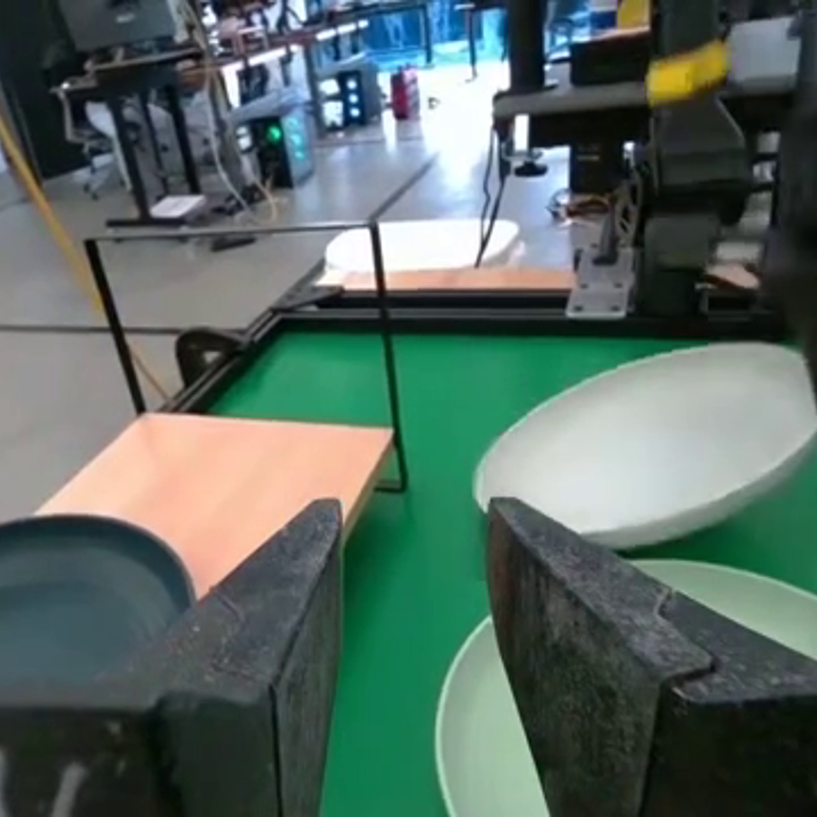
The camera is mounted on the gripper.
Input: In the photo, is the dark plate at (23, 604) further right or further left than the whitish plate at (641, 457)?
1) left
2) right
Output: 1
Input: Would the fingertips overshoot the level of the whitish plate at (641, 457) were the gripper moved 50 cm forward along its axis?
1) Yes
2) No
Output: 1
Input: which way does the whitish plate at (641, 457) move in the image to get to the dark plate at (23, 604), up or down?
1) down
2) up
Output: 1
